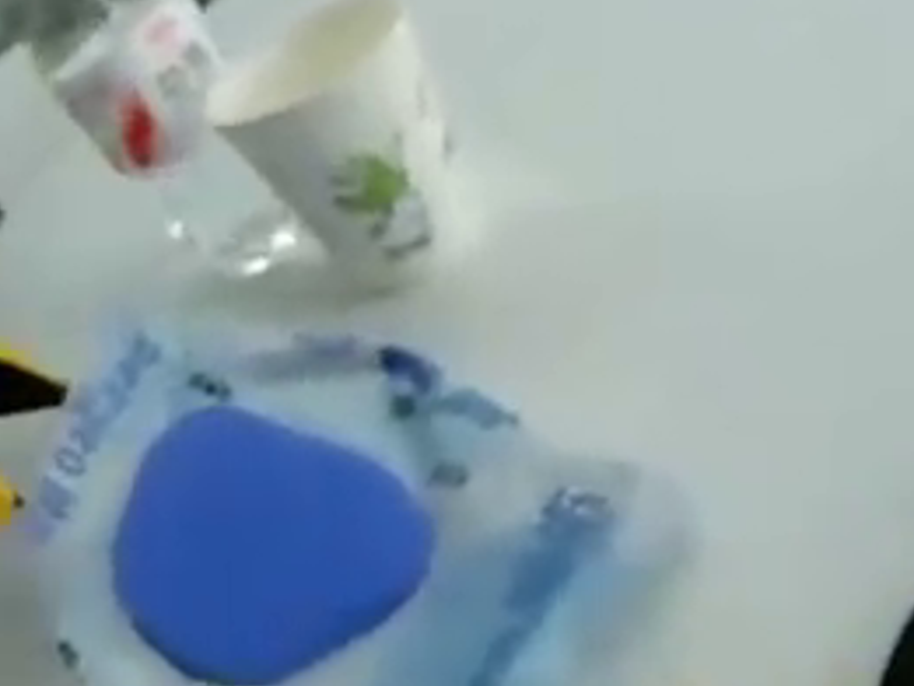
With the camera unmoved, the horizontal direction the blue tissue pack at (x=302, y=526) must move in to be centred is right.
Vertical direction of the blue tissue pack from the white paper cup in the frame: down
